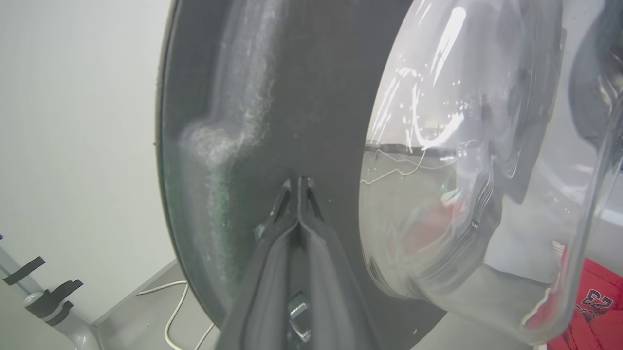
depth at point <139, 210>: 64 centimeters
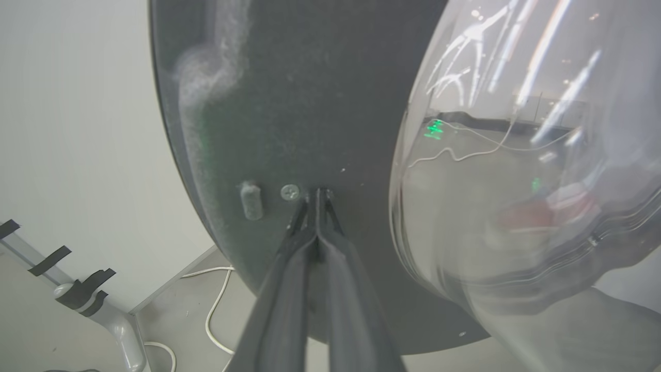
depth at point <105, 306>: 56 centimeters
